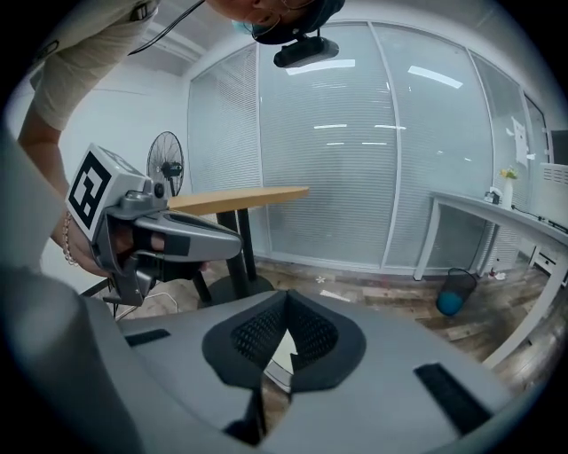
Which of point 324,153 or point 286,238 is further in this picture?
point 286,238

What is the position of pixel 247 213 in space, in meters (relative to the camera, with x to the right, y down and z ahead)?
(-0.273, -0.084, 0.942)

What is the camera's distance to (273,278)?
1.051 m

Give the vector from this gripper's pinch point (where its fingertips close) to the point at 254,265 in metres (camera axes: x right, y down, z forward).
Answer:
(-0.243, 0.275, 0.939)

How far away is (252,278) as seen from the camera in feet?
3.376

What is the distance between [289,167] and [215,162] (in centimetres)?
84.3

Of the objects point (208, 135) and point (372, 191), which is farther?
point (208, 135)

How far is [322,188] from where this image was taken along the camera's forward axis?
98.1cm

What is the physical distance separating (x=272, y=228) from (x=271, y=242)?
0.499 ft

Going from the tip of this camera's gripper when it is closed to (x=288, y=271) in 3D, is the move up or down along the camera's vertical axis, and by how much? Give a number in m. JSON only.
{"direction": "down", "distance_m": 0.351}

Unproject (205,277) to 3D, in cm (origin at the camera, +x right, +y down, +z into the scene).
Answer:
(-72.6, 47.5, 107.6)

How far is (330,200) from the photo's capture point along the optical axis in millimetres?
990

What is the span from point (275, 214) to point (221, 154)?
2.741 feet

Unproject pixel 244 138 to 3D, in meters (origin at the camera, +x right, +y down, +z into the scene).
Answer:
(-0.367, -0.777, 1.065)

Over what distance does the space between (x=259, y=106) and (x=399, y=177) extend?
1233mm

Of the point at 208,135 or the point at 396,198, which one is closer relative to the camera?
the point at 396,198

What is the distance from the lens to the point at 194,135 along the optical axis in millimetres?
1247

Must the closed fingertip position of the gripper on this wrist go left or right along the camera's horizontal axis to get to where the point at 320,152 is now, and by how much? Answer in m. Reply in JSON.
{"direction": "right", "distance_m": 0.267}

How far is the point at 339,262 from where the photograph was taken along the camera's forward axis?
3.628 feet

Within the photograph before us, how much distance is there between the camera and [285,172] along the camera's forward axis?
104.4cm

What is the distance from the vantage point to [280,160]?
1023 mm

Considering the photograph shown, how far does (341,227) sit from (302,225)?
0.321 meters

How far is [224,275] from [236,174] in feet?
3.116

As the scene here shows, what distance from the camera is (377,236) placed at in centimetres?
93.2

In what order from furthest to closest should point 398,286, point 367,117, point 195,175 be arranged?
point 195,175, point 398,286, point 367,117

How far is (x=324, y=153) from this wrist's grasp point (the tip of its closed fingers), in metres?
1.015

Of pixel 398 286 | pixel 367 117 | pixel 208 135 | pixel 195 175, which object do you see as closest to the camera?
pixel 367 117
